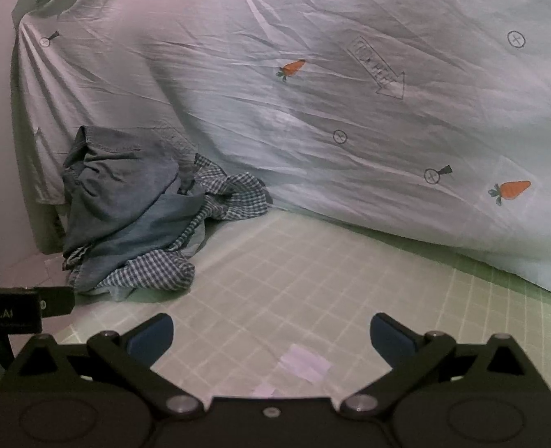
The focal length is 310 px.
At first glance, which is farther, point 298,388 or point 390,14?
point 390,14

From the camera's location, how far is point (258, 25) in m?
0.55

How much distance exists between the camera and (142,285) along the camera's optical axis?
0.43m

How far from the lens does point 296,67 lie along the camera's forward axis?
543mm

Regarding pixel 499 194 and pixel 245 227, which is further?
pixel 245 227

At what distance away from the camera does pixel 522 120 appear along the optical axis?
0.31 m

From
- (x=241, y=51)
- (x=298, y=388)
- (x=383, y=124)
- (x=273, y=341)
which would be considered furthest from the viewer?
(x=241, y=51)

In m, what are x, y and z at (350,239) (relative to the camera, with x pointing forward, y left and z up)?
(0.571, -0.142, -0.028)

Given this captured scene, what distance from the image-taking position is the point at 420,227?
490 mm

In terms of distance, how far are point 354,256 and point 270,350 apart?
23.9 centimetres

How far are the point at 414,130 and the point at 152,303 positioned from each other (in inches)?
19.66

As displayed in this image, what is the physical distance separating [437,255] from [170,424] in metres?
0.56

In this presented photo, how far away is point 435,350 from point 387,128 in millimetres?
472

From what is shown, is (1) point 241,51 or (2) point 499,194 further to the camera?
(1) point 241,51

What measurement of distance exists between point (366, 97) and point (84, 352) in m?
0.53

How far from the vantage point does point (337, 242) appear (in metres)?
0.56

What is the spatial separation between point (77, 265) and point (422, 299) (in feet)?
1.83

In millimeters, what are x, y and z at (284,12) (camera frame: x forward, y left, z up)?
(513, -18, 429)

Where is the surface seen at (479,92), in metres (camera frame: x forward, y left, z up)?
(0.352, -0.302, 0.201)

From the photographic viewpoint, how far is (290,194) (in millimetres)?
658

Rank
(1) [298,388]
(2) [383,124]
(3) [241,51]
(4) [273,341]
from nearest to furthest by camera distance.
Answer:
(1) [298,388] < (4) [273,341] < (2) [383,124] < (3) [241,51]

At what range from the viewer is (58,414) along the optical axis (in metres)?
0.04

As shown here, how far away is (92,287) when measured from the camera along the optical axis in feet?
1.40
